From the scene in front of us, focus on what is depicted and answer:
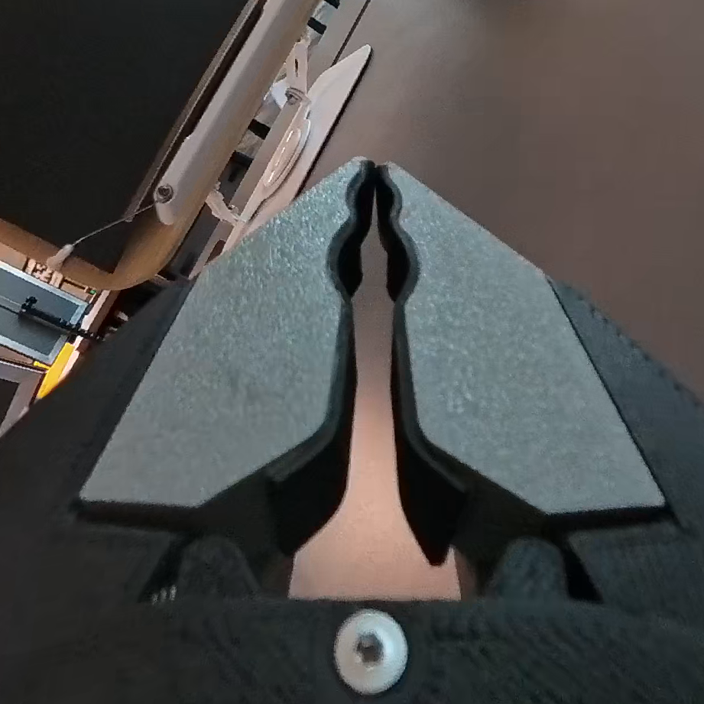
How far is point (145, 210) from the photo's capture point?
0.406m

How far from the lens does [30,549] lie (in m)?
0.068

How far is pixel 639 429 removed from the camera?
0.075 meters

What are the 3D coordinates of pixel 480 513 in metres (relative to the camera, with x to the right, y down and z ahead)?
(0.014, 0.016, 0.072)

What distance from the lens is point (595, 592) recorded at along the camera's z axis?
0.063 metres

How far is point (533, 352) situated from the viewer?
3.28 inches

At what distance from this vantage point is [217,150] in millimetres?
406

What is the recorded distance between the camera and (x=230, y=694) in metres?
0.055

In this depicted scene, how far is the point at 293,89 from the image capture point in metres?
0.552

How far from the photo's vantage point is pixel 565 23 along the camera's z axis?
23.1 cm
